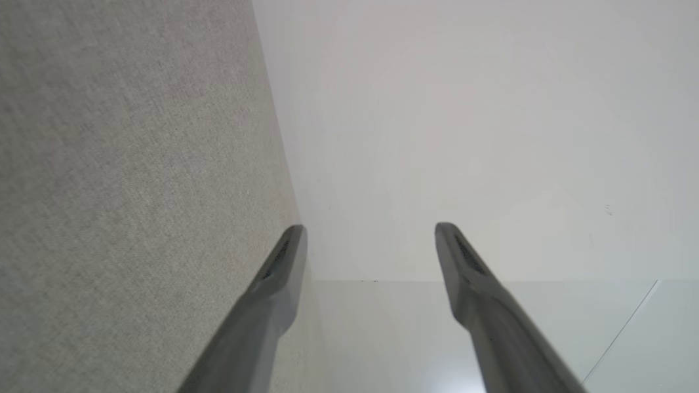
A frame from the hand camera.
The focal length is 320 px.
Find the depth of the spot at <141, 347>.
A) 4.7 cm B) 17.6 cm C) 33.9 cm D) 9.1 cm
B

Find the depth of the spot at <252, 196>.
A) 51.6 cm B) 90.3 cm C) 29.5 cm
C

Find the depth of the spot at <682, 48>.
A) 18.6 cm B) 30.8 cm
B

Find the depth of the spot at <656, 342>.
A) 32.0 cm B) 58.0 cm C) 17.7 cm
B

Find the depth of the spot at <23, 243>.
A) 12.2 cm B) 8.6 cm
A

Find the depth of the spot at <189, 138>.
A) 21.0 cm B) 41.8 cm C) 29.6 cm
A

